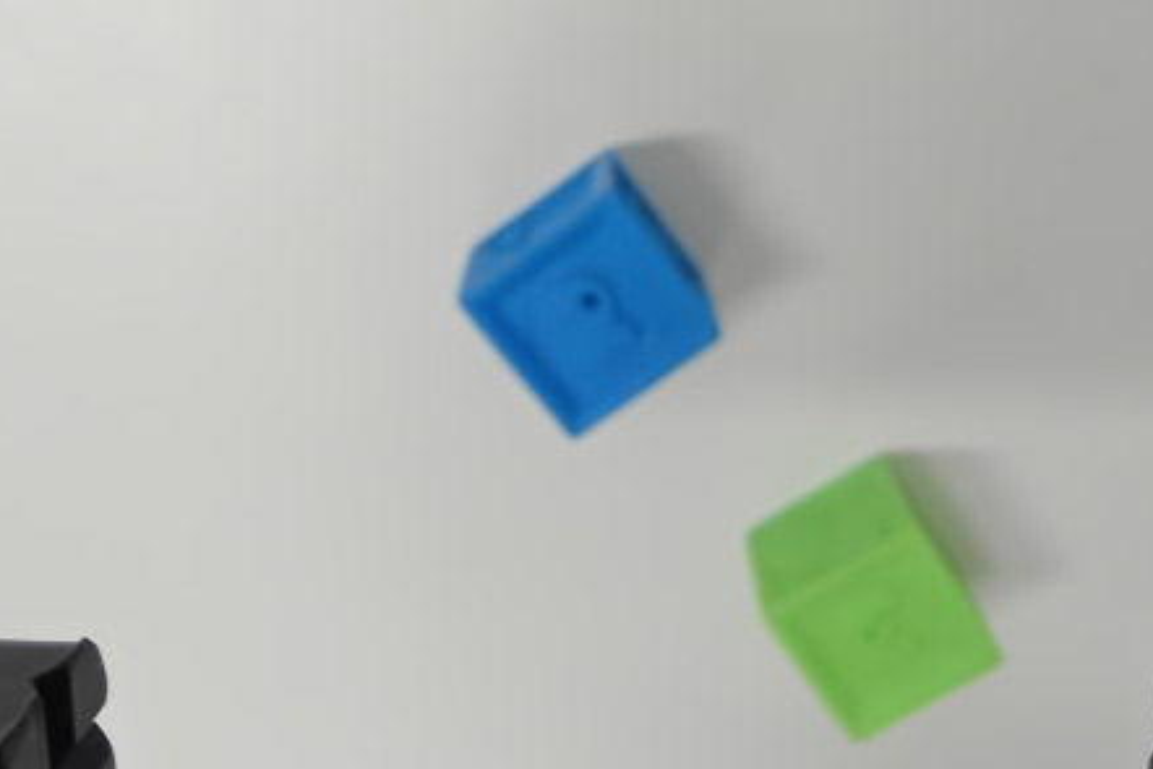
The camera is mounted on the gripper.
Looking at the green cube located at [875, 600], how wide is it? Write numbers in words. six centimetres
Tell me the distance from the camera to the plain white table located at [144, 175]. Write numbers in words. forty centimetres
How far off is the blue cube located at [588, 293] from whoever took this picture? Write numbers in words. thirty-six centimetres
